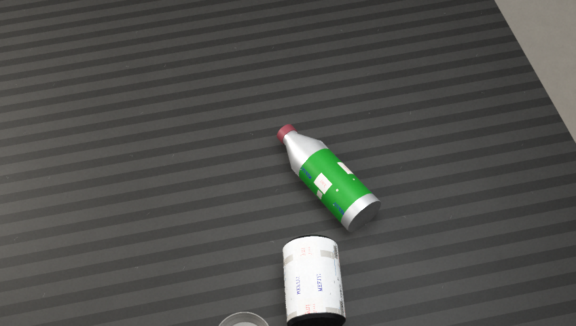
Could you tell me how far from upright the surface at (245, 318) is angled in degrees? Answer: 30°.
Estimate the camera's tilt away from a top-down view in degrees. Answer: 33°.
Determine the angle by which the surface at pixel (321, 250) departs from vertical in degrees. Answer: 68°.
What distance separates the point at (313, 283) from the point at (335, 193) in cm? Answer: 14 cm.
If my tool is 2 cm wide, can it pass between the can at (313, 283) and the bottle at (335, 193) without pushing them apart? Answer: Yes.
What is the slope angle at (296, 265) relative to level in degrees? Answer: 33°.
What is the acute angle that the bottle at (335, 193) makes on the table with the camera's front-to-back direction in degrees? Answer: 33°.
